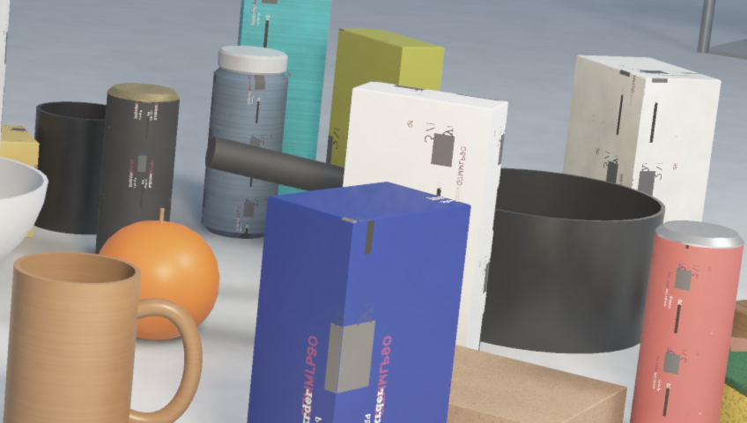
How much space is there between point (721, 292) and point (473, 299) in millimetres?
176

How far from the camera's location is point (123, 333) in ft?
3.65

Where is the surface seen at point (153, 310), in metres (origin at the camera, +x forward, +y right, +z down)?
(1.128, -0.117, 0.053)

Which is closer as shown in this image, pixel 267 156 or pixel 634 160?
pixel 267 156

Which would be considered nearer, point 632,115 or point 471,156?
point 471,156

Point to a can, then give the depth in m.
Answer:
(136,157), 1.531 m

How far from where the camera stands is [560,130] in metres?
2.36

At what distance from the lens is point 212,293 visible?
4.518 ft

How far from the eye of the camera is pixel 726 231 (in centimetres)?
126.0

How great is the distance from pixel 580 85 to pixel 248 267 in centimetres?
29.4

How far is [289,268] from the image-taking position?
1.09 metres

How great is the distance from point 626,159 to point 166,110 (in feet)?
1.14

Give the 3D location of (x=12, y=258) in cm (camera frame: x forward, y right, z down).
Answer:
(156.0, -26.7, 3.5)

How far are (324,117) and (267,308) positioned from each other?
118.7 cm

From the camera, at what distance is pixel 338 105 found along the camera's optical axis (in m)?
1.66

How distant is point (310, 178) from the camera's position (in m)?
1.45

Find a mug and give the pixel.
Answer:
(85,341)

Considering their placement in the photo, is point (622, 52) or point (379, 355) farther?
point (622, 52)

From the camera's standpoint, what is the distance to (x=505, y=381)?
1.27 meters
